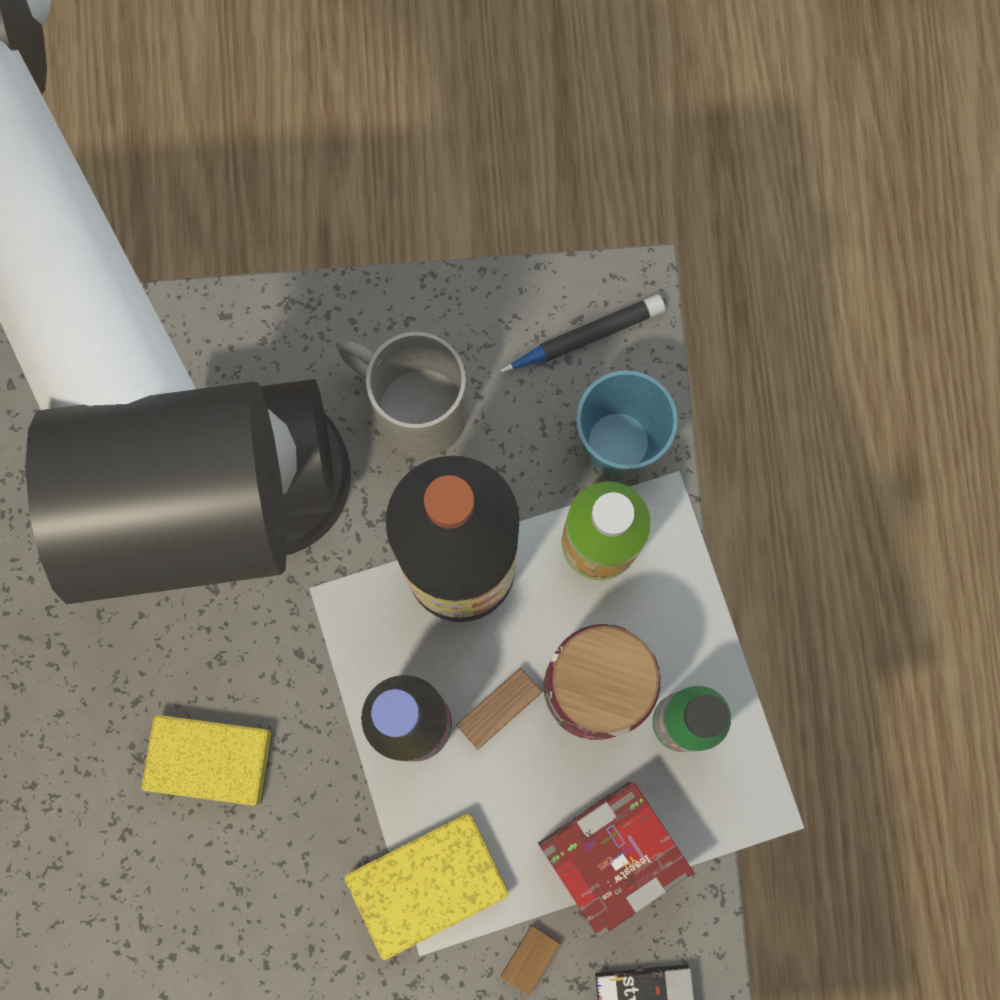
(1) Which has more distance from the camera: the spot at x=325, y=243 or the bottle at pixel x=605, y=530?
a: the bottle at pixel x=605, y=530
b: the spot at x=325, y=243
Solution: b
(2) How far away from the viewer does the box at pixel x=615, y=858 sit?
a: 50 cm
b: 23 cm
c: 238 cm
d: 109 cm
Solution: d
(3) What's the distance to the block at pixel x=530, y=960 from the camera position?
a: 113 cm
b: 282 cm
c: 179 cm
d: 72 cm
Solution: a
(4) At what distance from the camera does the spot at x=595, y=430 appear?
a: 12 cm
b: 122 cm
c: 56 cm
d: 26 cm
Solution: b
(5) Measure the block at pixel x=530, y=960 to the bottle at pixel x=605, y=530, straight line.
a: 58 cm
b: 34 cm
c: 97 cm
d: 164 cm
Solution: b
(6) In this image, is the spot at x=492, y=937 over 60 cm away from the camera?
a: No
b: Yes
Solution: b
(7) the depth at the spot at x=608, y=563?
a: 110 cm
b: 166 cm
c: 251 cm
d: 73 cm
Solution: a
